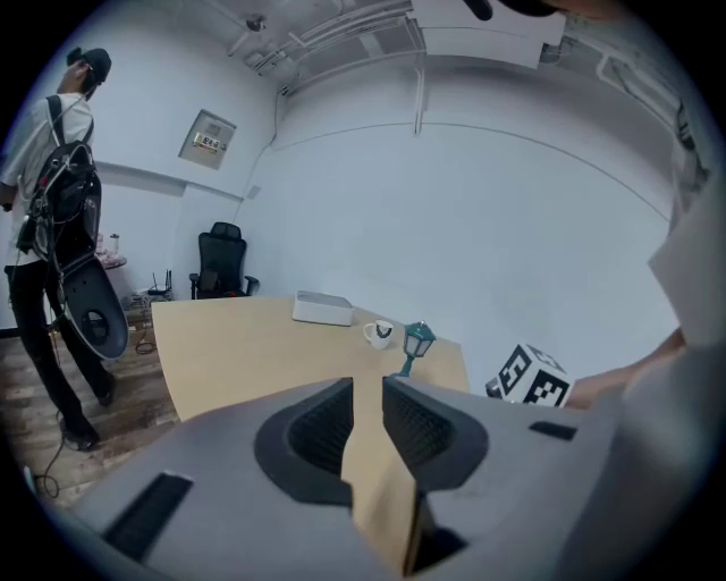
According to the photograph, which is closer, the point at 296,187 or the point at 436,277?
the point at 436,277

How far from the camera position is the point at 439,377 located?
0.508 metres

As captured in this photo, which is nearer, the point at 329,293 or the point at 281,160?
the point at 329,293

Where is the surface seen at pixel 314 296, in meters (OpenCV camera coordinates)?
(-0.230, 0.028, 0.780)

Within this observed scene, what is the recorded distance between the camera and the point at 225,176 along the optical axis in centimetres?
135.6

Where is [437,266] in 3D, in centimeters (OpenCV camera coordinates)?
(41.8, -14.1, 92.6)

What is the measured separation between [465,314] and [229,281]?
2199 millimetres

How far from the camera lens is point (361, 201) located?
43.86 inches

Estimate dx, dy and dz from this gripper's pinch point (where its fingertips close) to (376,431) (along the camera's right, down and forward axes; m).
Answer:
(0.015, 0.213, 0.159)

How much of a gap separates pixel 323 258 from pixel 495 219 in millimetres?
1149

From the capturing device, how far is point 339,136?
117.6 centimetres

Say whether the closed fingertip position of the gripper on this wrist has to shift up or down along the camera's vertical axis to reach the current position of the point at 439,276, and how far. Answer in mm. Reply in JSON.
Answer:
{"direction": "up", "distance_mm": 136}

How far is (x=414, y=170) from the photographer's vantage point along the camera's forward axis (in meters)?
0.949

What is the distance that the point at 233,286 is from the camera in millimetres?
1661

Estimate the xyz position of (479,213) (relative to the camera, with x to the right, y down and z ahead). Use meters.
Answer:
(0.650, -0.435, 0.810)

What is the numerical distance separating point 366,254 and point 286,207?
984 mm

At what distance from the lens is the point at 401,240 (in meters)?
1.010

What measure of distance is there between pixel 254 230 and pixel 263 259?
404mm

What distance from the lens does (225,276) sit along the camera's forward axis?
1.557 meters

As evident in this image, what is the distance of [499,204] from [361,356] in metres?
1.069

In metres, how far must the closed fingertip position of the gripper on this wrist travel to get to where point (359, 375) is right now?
0.375

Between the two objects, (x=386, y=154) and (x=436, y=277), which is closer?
(x=436, y=277)

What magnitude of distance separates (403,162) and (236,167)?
1.842 meters

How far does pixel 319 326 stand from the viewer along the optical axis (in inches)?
26.96

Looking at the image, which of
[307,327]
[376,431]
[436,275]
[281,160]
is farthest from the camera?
[281,160]

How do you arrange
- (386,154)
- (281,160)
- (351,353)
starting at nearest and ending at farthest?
1. (351,353)
2. (386,154)
3. (281,160)

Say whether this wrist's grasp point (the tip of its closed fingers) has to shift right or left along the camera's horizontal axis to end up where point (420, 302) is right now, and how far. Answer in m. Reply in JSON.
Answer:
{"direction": "right", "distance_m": 0.323}
